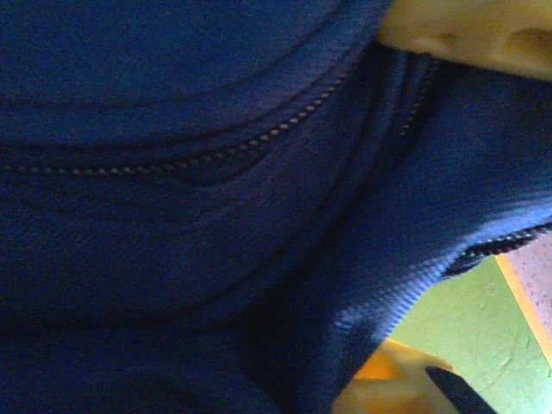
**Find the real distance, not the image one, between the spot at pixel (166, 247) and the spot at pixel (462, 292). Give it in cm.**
16.7 cm

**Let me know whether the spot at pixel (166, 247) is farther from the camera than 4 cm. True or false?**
True

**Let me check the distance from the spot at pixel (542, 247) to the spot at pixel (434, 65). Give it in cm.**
18.9 cm

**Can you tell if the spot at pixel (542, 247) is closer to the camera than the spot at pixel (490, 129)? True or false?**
False

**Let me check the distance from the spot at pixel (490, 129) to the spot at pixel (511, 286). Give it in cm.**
16.7 cm

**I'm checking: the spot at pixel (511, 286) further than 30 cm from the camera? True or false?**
False

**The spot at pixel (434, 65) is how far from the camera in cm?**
6.7 cm

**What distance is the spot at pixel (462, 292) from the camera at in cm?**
17.6 cm

